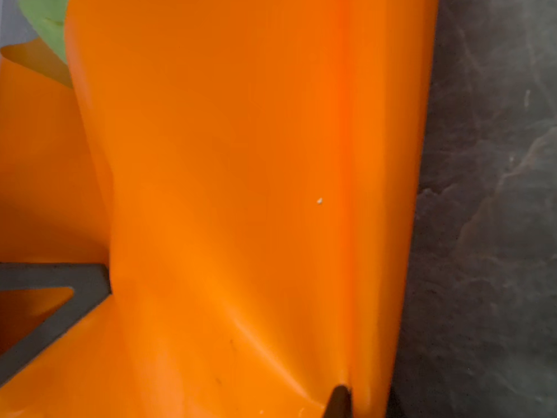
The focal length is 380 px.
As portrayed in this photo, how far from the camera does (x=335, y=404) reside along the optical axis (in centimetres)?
8.4

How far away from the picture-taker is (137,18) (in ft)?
0.432

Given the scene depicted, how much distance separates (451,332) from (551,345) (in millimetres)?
24

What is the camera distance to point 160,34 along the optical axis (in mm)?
126

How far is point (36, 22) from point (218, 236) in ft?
0.449

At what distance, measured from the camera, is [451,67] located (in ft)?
0.299

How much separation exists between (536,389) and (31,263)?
0.209 meters

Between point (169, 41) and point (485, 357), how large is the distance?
12.3 cm

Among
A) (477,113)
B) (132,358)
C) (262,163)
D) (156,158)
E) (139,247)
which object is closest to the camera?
(477,113)

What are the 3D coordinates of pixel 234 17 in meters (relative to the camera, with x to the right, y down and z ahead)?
(-0.011, -0.050, 0.108)

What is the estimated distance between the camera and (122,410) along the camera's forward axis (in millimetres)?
197

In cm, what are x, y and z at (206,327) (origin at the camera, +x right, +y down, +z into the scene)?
(-2.2, 3.6, 13.4)

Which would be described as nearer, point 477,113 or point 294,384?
point 477,113

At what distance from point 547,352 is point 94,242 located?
7.78 inches

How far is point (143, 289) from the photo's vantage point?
17.4 centimetres

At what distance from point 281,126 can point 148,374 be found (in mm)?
127

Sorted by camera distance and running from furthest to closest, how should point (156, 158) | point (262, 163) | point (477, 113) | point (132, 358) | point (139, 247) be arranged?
point (132, 358) > point (139, 247) > point (156, 158) > point (262, 163) > point (477, 113)

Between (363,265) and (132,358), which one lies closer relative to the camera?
(363,265)

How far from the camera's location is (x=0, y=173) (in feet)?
0.724

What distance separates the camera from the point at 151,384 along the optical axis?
0.177 m

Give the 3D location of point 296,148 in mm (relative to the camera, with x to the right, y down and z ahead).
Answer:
(6, -15, 102)

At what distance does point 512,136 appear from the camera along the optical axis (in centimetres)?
8.0
